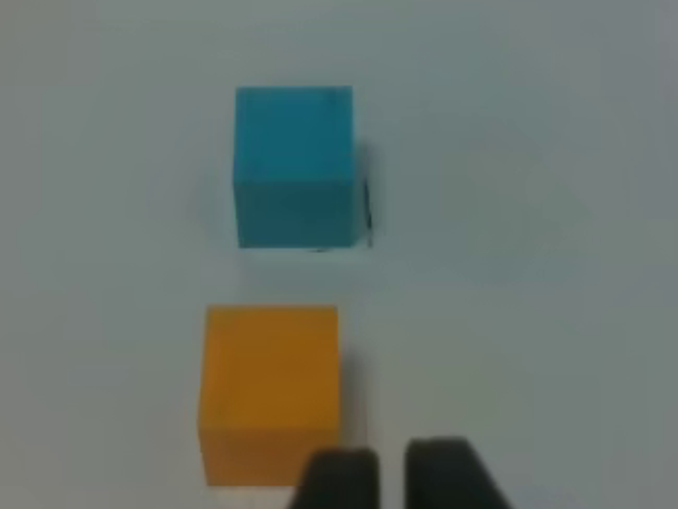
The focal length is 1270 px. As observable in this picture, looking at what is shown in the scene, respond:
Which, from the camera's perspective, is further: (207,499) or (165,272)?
(165,272)

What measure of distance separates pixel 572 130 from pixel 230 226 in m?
0.135

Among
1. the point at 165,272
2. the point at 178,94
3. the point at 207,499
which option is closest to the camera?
the point at 207,499

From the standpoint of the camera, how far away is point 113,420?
0.404 metres

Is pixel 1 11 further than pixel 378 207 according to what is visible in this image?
Yes

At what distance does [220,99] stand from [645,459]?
0.673 ft

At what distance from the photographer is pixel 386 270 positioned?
17.32 inches

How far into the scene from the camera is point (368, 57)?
1.636 ft

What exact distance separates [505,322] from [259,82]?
139 mm

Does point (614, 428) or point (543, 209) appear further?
point (543, 209)

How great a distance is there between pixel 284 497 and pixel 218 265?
8.9 centimetres

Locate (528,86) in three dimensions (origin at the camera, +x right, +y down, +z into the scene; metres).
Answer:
(0.074, -0.065, 0.490)

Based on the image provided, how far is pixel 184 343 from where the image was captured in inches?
16.58

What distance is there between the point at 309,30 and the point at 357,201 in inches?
3.48

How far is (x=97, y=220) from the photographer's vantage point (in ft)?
1.475

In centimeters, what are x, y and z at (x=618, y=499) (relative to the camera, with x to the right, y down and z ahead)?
(8.5, 7.4, 39.2)

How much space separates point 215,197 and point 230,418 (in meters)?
0.115

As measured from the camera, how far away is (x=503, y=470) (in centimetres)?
39.7

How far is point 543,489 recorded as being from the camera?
39.3cm

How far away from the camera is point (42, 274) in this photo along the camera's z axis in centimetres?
43.6

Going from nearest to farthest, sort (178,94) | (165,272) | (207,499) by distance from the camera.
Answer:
(207,499), (165,272), (178,94)

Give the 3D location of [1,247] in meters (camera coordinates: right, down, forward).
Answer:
(-0.117, -0.003, 0.442)

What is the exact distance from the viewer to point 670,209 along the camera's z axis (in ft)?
1.497
